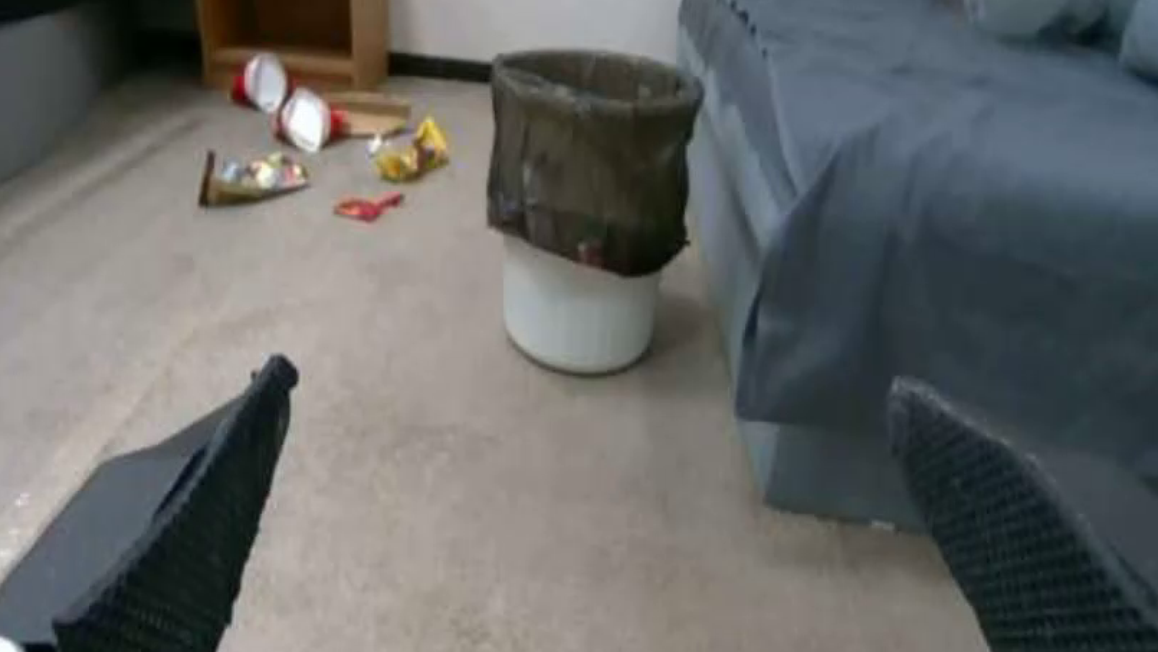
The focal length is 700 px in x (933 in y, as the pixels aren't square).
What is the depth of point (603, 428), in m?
0.792
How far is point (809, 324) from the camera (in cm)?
57.8
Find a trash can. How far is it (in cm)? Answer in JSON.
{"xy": [593, 127], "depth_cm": 73.9}
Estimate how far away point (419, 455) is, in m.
0.731
